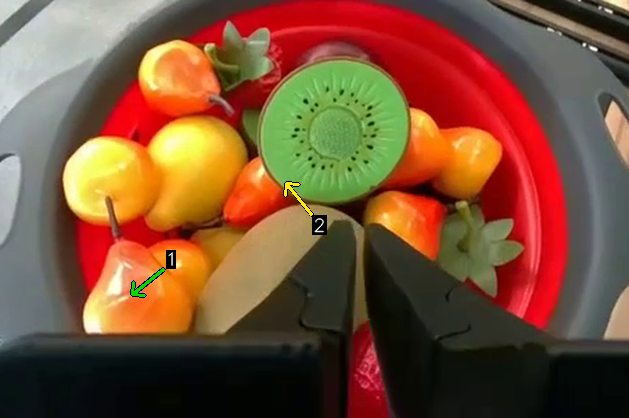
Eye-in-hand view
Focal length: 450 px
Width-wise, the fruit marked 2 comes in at 5.1 centimeters.
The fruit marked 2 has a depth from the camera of 15.1 centimeters.
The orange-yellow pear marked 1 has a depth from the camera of 12.8 centimeters.
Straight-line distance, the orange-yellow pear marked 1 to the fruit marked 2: 5.7 centimeters.
